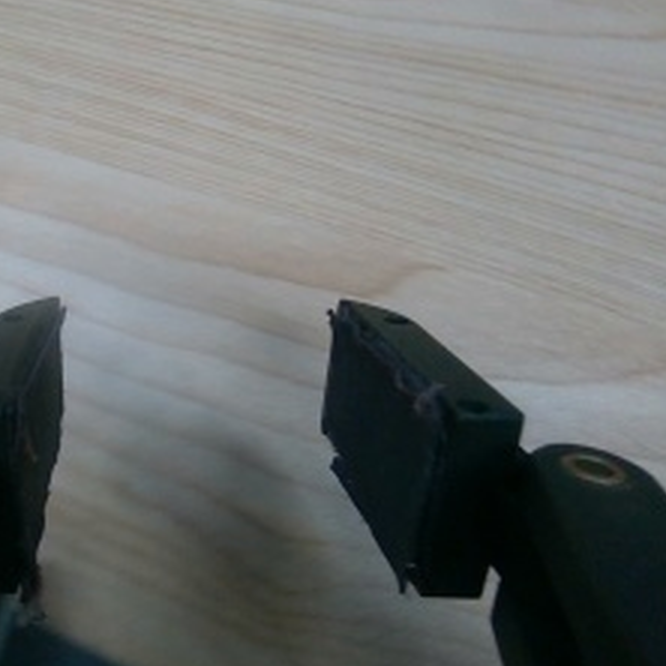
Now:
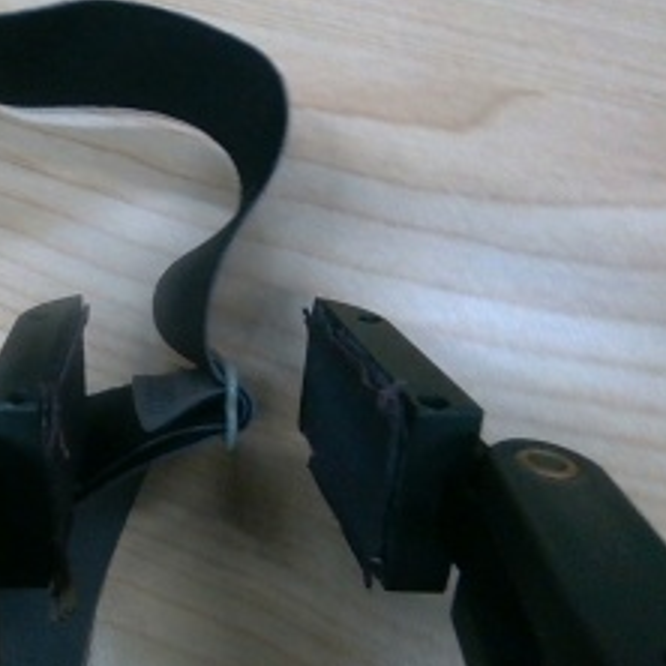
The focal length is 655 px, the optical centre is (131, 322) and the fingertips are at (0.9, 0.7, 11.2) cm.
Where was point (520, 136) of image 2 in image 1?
[424, 307]
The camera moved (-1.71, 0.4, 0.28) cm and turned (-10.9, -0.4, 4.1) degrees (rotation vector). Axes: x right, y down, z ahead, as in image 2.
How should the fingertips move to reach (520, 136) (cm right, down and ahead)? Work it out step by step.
Same point in image 1: (424, 307)
Lens distortion: small
Corrected for the turn = (424, 307) rotated by (10.9, 0.4, -4.1) degrees = (431, 158)
Disparity in x = 431 - 520 = -89 px
Pixels from centre = 431 - 131 = 300 px
Depth = (focal length * move right - pixels from centre * move ahead) / disparity = (655 * (-1.71) - 300 * 0.28) / (-89) = (-1120.05 - 84) / (-89) = -1204.05 / (-89) = 13.5 cm
Right of the camera = (x - centre x) * depth / focal length = (520 - 131) * 13.5 / 655 = 8.0 cm
Down from the camera = (y - centre y) * depth / focal length = (136 - 322) * 13.5 / 655 = -3.8 cm
Offset = (right, down, depth) - fingertips = (8.0, -3.8, 13.5) - (0.9, 0.7, 11.2) = (7.1, -4.5, 2.3) cm
Between the fingers? no
